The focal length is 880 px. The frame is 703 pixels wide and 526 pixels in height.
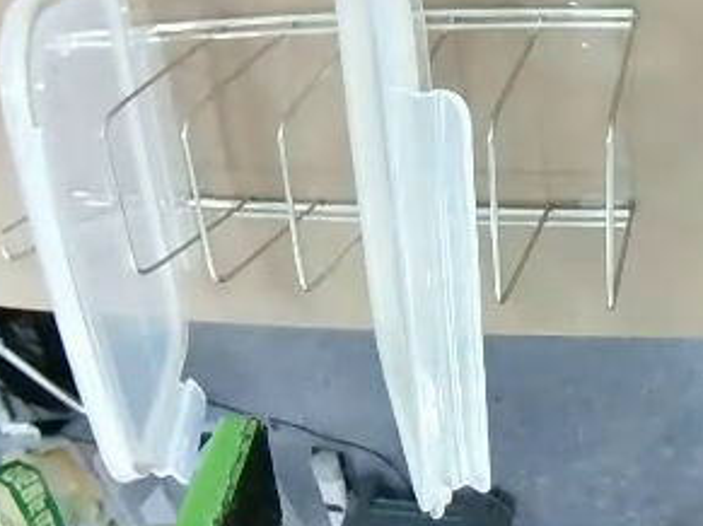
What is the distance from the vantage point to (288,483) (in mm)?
1878

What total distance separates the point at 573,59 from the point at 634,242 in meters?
0.088

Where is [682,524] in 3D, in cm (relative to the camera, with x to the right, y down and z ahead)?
(62.6, 52.3, 156.9)

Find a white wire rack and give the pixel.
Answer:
[320,145]

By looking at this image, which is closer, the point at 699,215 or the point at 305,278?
the point at 699,215

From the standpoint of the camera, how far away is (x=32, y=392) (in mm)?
1904

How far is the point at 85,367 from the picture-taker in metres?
0.287

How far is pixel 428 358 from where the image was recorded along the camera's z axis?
22.9cm

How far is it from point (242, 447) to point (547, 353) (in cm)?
140.0

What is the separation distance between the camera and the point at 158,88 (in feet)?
1.302

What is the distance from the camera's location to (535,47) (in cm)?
34.1

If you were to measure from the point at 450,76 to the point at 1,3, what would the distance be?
24.7 cm

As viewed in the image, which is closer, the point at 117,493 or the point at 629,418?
the point at 629,418

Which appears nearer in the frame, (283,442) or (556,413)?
(556,413)

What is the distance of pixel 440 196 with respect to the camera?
0.676 ft

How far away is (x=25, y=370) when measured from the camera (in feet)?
5.980

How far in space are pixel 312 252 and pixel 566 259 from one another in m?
0.124

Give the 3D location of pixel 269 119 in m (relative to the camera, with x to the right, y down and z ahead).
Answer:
(-0.039, -0.066, 0.405)
